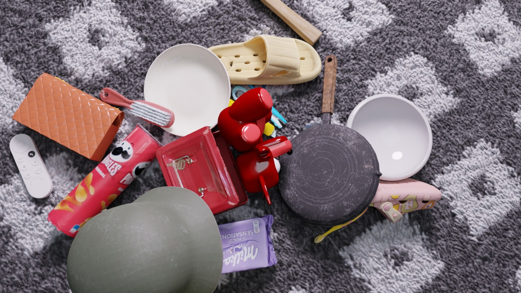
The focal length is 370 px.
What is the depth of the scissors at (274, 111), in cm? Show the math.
Opposite edges: (231, 90), (287, 121)
Actual span parallel to the image plane ~ 13.5 cm
Span in pixels = sqrt((287 - 231)**2 + (121 - 90)**2) = 64 px
Depth = focal length * actual span / span in pixels = 370 * 13.5 / 64 = 78.0 cm
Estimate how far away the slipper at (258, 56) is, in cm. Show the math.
Opposite edges: (212, 52), (317, 53)
Actual span parallel to the image plane ~ 21.7 cm
Span in pixels = sqrt((317 - 212)**2 + (53 - 52)**2) = 105 px
Depth = focal length * actual span / span in pixels = 370 * 21.7 / 105 = 76.5 cm
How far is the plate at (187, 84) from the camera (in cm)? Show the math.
Opposite edges: (184, 43), (184, 136)
Actual span parallel to the image plane ~ 18.5 cm
Span in pixels = 136 - 43 = 93 px
Depth = focal length * actual span / span in pixels = 370 * 18.5 / 93 = 73.6 cm
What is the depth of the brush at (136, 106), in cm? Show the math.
Opposite edges: (100, 92), (174, 121)
Actual span parallel to the image plane ~ 15.8 cm
Span in pixels = sqrt((174 - 100)**2 + (121 - 92)**2) = 79 px
Depth = focal length * actual span / span in pixels = 370 * 15.8 / 79 = 74.0 cm
